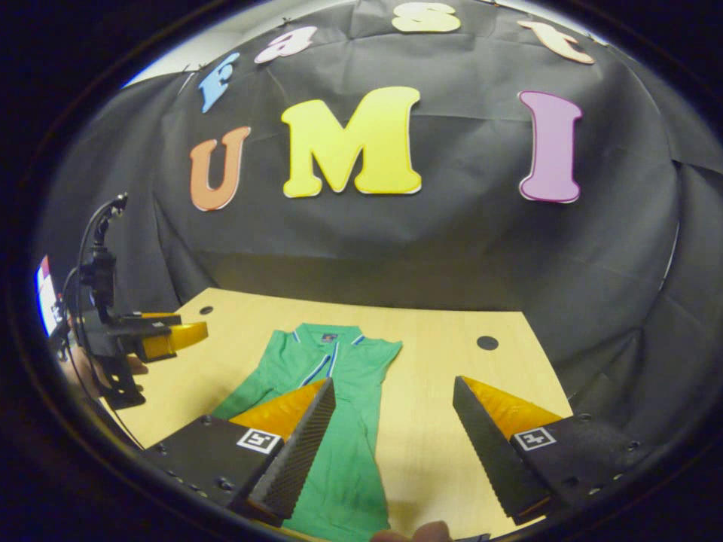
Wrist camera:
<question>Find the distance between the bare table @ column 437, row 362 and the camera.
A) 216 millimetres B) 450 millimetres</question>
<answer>B) 450 millimetres</answer>
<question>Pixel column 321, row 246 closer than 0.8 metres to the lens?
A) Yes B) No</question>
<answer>A) Yes</answer>
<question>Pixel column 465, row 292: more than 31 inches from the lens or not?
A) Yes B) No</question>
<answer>B) No</answer>
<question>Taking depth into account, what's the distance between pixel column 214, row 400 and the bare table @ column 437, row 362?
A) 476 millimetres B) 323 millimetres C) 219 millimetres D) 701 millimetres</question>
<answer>A) 476 millimetres</answer>
